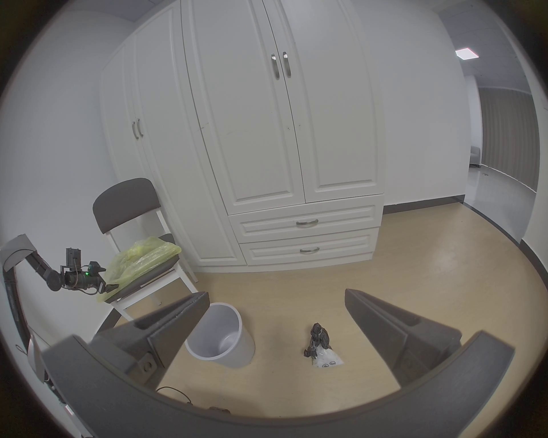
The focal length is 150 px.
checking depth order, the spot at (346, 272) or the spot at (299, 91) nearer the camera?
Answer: spot at (299, 91)
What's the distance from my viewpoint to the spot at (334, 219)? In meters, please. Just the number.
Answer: 0.699
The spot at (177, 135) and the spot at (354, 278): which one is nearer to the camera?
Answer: spot at (177, 135)
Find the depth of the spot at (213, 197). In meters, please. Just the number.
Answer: 0.717
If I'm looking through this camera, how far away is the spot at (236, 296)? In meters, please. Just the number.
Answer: 0.809
